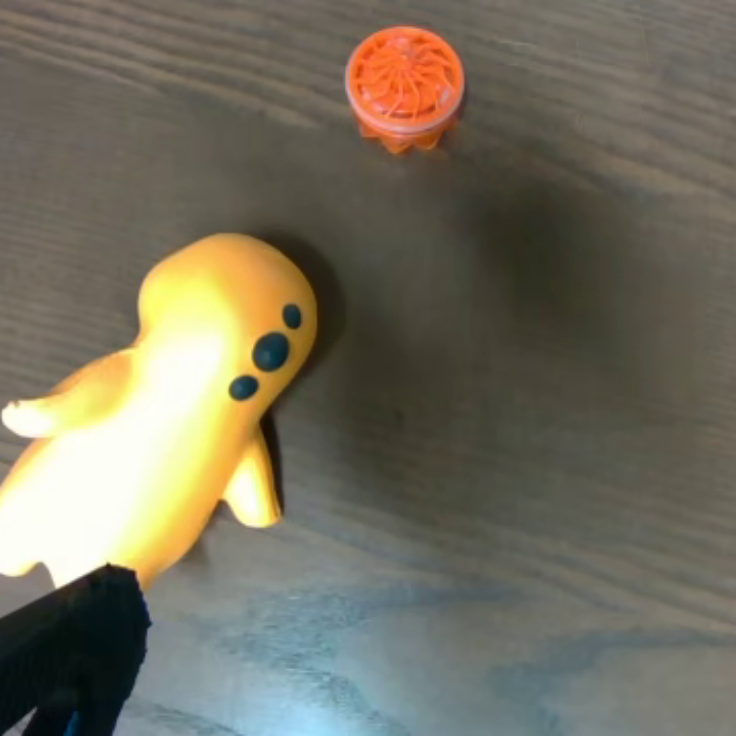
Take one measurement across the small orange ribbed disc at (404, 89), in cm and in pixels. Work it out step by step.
Actual size ≈ 5.0 cm
Endpoints: (346, 89), (463, 89)
Apparent size = 463 − 346 = 117 px
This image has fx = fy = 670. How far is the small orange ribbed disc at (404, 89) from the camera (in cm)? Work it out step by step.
Depth = focal length × actual size ÷ apparent size = 670 × 5.0 ÷ 117 = 28.6 cm
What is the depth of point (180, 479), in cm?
22.0
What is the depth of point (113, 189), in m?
0.29
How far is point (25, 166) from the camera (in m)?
0.29
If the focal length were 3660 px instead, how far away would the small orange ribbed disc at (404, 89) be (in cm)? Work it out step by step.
Depth = focal length × actual size ÷ apparent size = 3660 × 5.0 ÷ 117 = 156.4 cm
